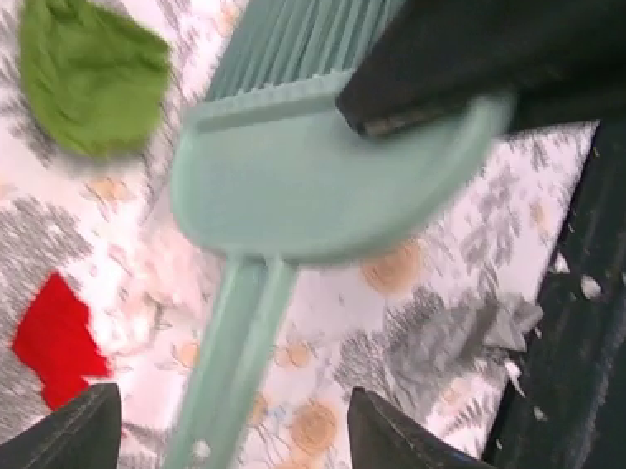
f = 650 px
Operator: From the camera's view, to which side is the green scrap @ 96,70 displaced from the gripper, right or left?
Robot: Left
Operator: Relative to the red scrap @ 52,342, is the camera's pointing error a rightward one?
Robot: Yes
